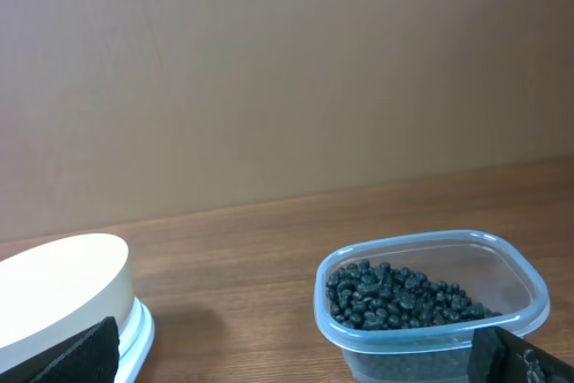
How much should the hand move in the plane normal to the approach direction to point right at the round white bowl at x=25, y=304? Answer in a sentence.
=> You'd move 10.9 in left and 6.8 in down.
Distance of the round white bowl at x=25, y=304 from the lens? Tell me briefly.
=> Roughly 14.6 in.
